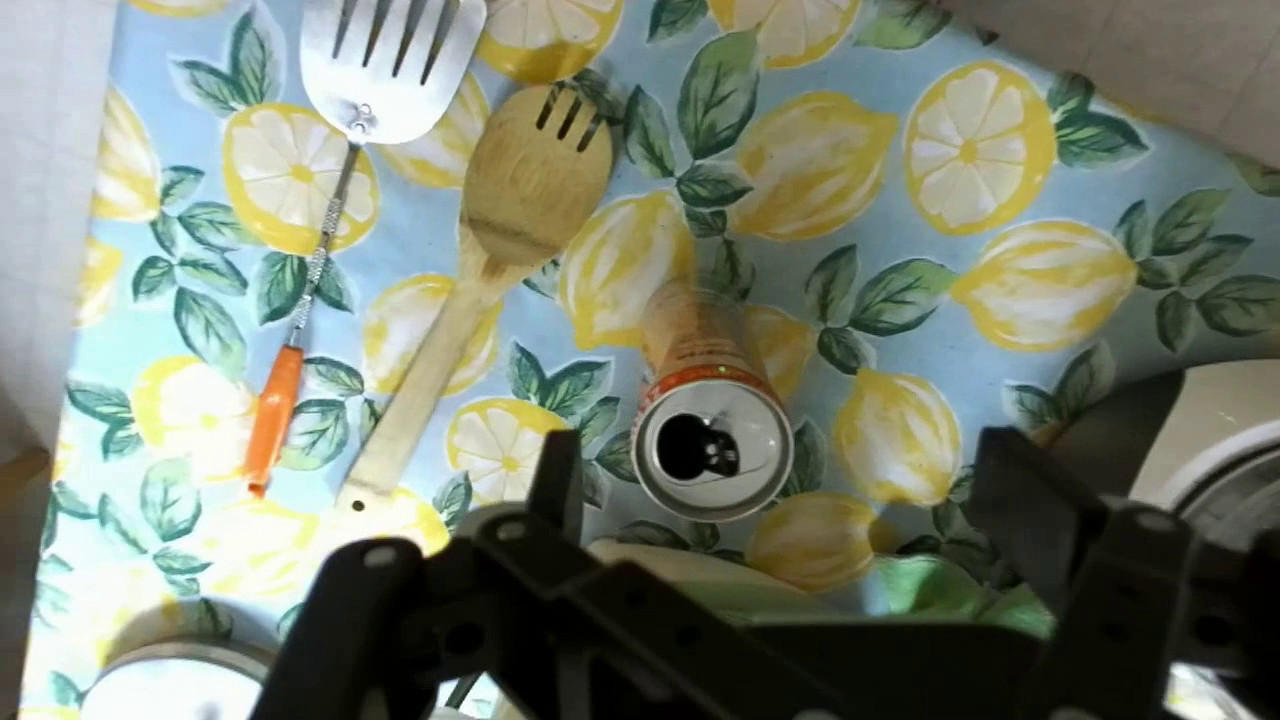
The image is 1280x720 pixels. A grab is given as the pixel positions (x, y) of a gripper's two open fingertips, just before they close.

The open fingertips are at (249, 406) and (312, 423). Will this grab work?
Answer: Yes

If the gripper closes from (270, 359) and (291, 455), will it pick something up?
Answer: No

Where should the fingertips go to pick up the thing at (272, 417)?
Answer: [[245, 400], [313, 427]]

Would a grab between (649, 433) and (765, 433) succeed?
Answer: No

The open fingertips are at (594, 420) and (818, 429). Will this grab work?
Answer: Yes

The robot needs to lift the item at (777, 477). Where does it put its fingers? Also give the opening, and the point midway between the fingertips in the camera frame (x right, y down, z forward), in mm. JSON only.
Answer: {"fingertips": [[607, 425], [809, 405]], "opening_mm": 75, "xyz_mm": [23, 18, 273]}

